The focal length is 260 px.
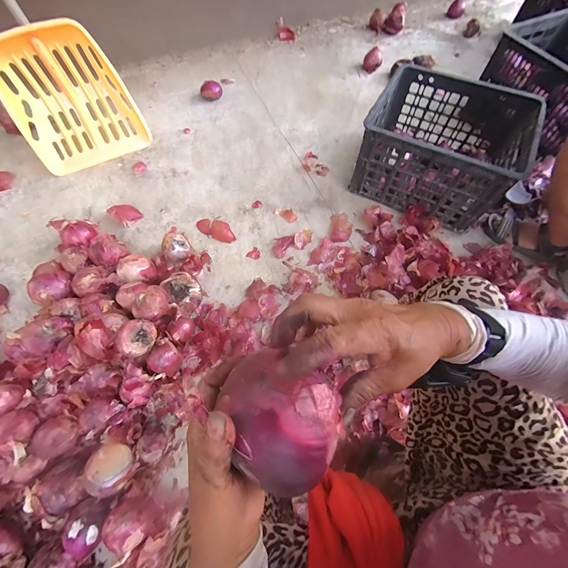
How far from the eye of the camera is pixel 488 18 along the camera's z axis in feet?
3.709

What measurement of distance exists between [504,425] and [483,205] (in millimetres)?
659

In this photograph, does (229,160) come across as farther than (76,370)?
Yes

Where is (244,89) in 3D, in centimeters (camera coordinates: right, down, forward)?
(-18.2, -89.5, 118.6)

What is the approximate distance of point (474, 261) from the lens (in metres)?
0.799

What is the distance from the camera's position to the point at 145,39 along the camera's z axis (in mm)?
1232

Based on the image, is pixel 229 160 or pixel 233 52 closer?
pixel 229 160

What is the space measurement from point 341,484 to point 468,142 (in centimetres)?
109.1

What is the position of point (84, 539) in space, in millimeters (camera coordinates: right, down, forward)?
(-407, 521, 525)

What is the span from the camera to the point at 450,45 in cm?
114.7

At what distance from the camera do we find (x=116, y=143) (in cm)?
104.9

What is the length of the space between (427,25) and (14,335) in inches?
76.75

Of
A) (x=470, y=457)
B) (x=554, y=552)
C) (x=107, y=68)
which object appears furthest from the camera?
(x=107, y=68)

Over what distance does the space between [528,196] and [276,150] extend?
87.4 centimetres

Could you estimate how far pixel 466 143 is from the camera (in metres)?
0.897

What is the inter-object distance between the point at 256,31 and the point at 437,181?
1.264 m

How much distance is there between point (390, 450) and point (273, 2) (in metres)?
1.859

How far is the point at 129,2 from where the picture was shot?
3.732ft

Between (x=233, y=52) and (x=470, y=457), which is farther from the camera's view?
(x=233, y=52)

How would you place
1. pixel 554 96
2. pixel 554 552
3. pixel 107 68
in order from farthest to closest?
pixel 107 68, pixel 554 96, pixel 554 552

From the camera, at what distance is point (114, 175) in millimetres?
996

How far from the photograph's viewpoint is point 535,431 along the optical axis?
304mm

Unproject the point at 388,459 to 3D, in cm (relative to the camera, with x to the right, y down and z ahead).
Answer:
(23.4, 39.4, 58.0)
